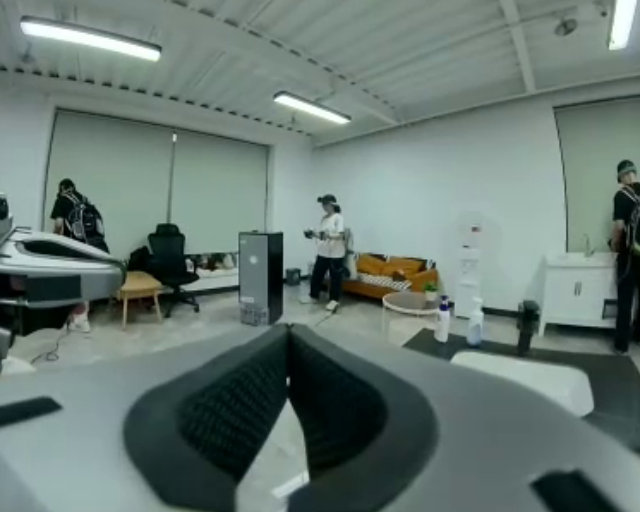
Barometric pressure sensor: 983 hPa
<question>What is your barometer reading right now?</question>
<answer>983 hPa.</answer>
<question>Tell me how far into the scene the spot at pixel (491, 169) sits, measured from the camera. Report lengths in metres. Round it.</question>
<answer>Around 3.1 m</answer>
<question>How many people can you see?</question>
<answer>Three.</answer>
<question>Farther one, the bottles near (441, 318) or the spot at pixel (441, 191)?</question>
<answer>The spot at pixel (441, 191)</answer>
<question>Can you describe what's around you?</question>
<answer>I'm in a white-walled room with a corrugated ceiling, strip lights and pale blinds over the windows. There's a sofa with orange cushions, a black office chair, a tall dark cabinet-like box and a white sink unit. A few people are standing around the room, and bottles sit on a dark surface to the right.</answer>
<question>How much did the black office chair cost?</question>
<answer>I can't tell its price from a photo.</answer>
